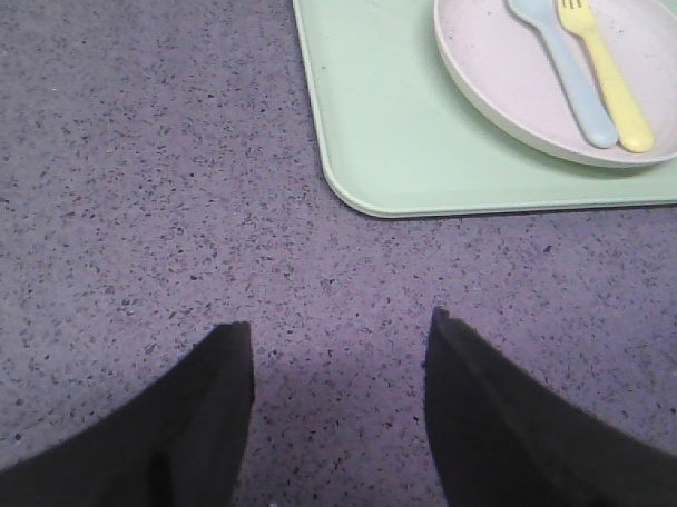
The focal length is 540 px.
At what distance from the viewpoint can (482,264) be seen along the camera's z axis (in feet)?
0.979

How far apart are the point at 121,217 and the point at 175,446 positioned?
221mm

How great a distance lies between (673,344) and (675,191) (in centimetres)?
10.6

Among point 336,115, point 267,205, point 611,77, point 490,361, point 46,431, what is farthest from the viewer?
point 611,77

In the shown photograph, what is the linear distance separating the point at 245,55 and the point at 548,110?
7.90 inches

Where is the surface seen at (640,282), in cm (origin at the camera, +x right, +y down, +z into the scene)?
(17.0, 1.6, 31.1)

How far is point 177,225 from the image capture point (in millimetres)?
276

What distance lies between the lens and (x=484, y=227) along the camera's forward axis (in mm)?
311

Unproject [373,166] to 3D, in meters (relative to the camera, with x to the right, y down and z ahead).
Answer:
(0.020, -0.051, 0.315)

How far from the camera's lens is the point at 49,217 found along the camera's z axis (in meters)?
0.266

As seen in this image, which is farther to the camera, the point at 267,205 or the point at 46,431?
the point at 267,205

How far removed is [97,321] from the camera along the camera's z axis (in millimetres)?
246

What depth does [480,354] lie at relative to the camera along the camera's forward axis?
0.323 feet

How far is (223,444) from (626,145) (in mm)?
337

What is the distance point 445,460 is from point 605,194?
279 mm

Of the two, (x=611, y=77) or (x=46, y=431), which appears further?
(x=611, y=77)

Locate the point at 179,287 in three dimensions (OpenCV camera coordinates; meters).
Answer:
(-0.075, 0.016, 0.261)

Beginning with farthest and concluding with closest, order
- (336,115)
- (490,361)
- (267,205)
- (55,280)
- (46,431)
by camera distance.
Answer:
1. (336,115)
2. (267,205)
3. (55,280)
4. (46,431)
5. (490,361)

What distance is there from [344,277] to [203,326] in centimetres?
7.3

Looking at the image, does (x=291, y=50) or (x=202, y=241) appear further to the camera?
(x=291, y=50)

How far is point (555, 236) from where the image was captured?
0.317 metres

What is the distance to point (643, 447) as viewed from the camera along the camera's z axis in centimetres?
7.1

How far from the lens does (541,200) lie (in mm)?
322
